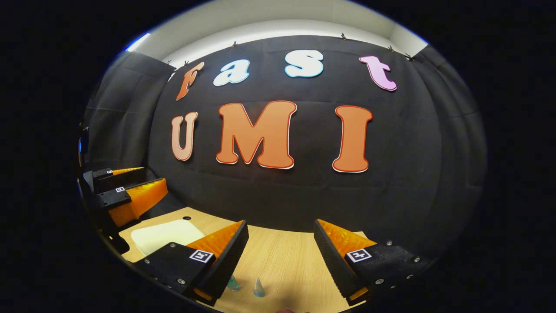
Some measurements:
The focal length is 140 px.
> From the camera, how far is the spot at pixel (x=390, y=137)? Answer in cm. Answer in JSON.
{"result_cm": 44.8}
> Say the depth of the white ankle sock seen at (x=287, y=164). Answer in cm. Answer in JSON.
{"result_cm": null}
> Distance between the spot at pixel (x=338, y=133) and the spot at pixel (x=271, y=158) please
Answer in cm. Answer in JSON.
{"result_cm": 28.2}
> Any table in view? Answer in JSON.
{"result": true}
